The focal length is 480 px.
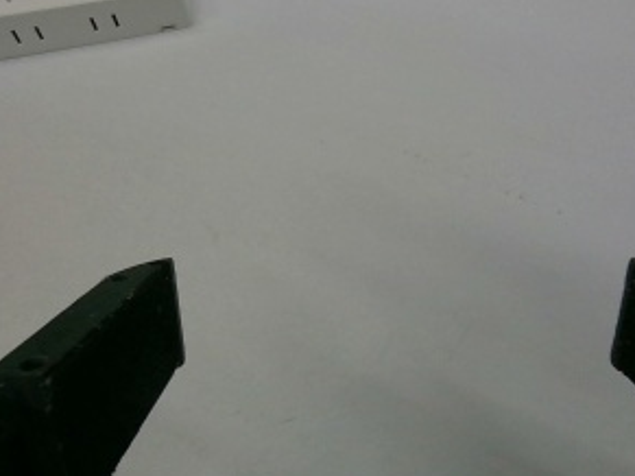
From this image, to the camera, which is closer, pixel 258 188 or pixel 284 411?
pixel 284 411

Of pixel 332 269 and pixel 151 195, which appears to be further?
pixel 151 195

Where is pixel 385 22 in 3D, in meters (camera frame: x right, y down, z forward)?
(0.041, -0.128, 0.281)

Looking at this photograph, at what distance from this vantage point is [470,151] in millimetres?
198

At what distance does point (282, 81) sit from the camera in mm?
248

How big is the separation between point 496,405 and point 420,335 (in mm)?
30

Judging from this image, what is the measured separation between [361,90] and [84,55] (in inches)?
6.72

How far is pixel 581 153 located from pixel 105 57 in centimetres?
26.0

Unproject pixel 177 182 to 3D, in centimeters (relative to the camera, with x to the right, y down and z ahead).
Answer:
(-5.8, -2.3, 20.5)

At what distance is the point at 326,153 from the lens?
207mm

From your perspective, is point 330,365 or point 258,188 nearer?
point 330,365

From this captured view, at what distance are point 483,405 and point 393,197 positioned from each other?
86mm

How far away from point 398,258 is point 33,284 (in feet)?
0.429

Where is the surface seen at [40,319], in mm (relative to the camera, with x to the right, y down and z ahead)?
(-93, 28, 166)

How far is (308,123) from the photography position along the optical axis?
0.730 feet

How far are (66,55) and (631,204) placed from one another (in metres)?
0.307

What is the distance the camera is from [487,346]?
0.459 ft

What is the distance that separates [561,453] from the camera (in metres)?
0.118

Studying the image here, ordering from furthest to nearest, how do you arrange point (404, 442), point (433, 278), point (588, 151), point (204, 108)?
point (204, 108) → point (588, 151) → point (433, 278) → point (404, 442)

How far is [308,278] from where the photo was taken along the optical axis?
165 mm

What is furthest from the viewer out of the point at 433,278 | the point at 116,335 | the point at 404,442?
the point at 433,278

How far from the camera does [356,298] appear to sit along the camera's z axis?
0.515 feet

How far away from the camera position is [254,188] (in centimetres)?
19.7
